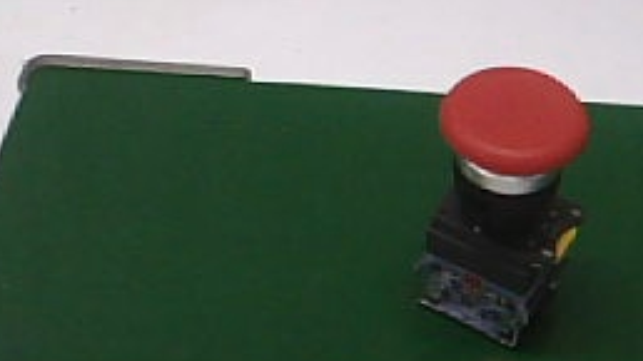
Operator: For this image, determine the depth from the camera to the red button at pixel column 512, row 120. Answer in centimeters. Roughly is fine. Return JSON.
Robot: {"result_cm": 31}
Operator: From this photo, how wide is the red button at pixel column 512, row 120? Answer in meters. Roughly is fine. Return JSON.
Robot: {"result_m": 0.04}
